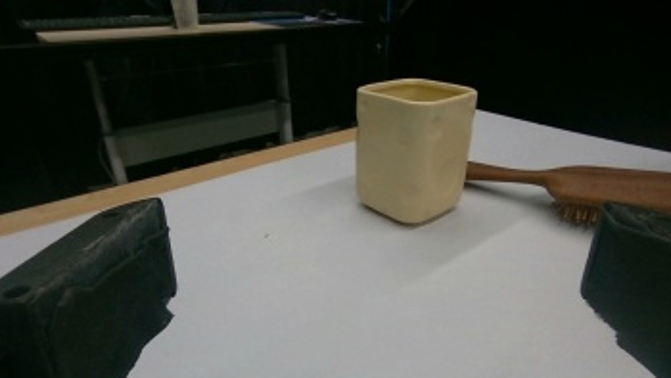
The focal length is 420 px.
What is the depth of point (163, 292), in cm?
8.6
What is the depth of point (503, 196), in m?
0.42
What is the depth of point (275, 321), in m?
0.26
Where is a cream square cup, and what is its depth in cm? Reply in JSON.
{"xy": [415, 110], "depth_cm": 31.2}
